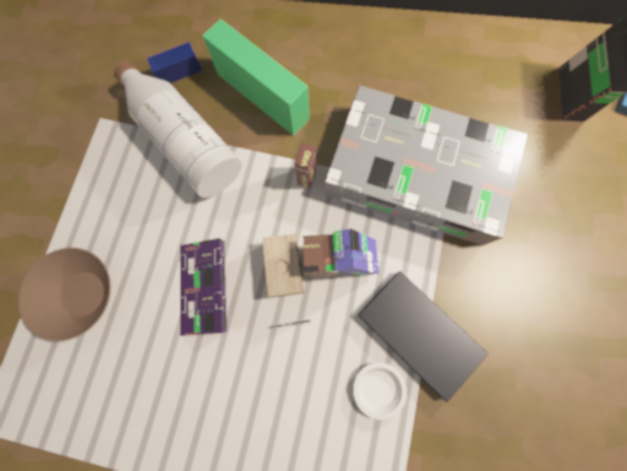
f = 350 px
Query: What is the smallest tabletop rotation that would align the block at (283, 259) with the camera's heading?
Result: 4 deg
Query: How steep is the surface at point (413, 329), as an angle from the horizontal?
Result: 0 deg
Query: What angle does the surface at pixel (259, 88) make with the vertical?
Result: 1 deg
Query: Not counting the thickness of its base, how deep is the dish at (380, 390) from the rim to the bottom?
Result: 0.4 inches
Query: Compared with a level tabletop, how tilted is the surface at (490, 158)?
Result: 0 deg
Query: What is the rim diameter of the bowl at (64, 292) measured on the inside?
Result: 4.0 inches
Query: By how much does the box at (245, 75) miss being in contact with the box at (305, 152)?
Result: 1.9 inches
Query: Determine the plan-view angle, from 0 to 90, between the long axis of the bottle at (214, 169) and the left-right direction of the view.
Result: 48 deg
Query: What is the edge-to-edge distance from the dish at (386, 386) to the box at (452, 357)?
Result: 0.5 inches
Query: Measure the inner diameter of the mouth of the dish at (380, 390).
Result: 2.0 inches
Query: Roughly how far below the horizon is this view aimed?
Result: 78 deg
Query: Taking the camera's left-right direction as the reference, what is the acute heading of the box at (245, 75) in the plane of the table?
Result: 41 deg
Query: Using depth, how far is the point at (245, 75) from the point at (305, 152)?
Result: 5.1 inches
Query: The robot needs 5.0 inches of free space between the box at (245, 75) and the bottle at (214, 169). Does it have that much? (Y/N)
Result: N
